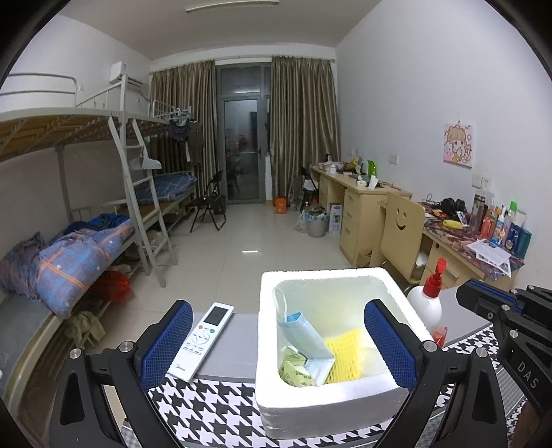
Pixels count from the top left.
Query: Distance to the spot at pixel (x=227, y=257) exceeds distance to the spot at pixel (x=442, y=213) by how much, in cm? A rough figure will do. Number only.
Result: 109
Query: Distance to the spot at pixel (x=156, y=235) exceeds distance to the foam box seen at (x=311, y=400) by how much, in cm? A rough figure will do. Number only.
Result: 188
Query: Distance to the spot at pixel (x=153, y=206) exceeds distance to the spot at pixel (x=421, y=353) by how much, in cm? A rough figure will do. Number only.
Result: 211
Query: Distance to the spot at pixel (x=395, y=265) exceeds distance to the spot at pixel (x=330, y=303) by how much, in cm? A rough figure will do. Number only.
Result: 88
